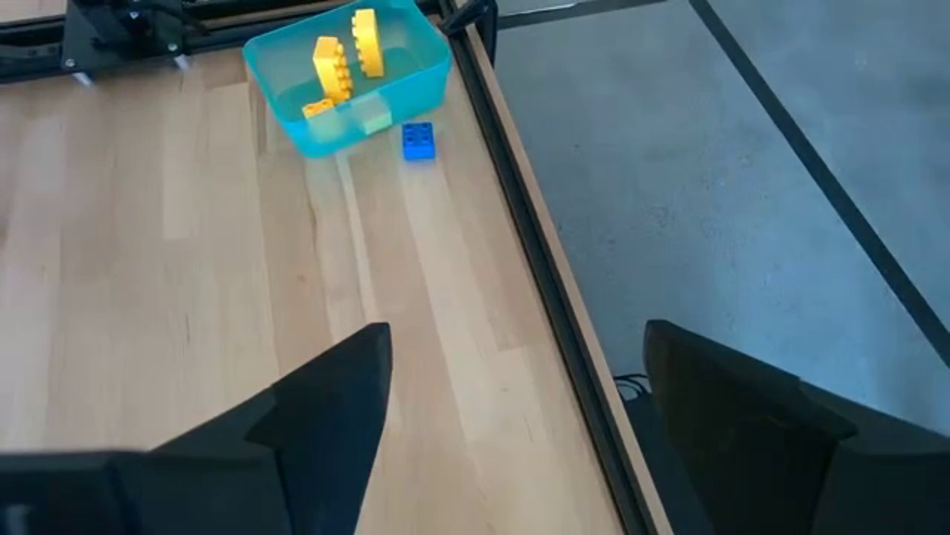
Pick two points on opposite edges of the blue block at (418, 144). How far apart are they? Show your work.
True size ≈ 4.0 cm
Edges: (417, 122), (419, 159)
Apparent size = √((419 − 417)² + (159 − 122)²) = 37 px
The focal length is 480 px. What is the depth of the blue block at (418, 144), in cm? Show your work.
Distance = focal length × true size / apparent size = 480 × 4.0 / 37 = 51.9 cm
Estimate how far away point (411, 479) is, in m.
0.38
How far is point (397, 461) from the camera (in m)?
0.39
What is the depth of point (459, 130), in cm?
53.2
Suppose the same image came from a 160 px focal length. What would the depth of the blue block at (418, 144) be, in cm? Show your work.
Distance = focal length × true size / apparent size = 160 × 4.0 / 37 = 17.3 cm
